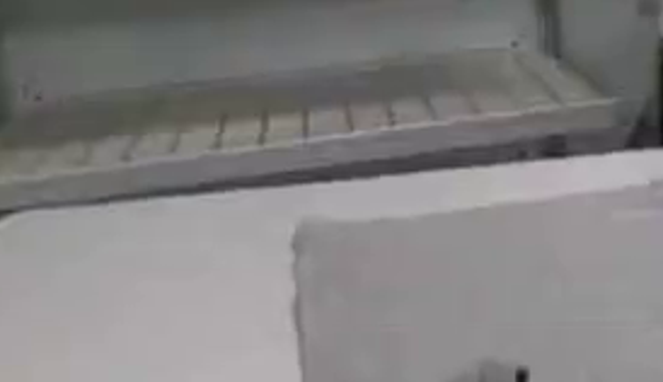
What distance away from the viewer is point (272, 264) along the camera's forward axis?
580 mm

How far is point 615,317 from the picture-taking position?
1.461 ft

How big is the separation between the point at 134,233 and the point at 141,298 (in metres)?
0.122

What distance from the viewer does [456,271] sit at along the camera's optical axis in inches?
20.65

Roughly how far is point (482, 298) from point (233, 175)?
24.14 inches

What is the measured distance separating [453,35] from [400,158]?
402 millimetres

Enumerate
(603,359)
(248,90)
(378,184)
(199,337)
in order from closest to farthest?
(603,359)
(199,337)
(378,184)
(248,90)

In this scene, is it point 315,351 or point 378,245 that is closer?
point 315,351

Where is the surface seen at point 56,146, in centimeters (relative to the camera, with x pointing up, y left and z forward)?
(5.9, 37.2, 118.0)

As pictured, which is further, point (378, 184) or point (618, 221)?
point (378, 184)

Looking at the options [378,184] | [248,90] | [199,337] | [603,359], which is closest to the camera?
[603,359]

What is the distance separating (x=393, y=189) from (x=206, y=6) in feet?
2.547

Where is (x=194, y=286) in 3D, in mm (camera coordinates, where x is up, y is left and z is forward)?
(-66, 90, 561)

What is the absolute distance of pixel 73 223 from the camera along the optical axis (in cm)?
69.6

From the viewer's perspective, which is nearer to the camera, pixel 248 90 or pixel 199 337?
pixel 199 337

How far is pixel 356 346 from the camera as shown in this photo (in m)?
0.455

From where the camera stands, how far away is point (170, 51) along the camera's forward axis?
1.379 metres

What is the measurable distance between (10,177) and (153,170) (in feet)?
0.584

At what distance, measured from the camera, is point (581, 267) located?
1.669 feet

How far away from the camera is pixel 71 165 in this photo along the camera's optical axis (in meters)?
1.084

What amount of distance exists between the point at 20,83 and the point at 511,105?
2.602 feet

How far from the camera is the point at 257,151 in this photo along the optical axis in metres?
1.059

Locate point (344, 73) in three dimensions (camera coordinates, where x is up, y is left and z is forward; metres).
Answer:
(0.195, -0.028, 1.369)
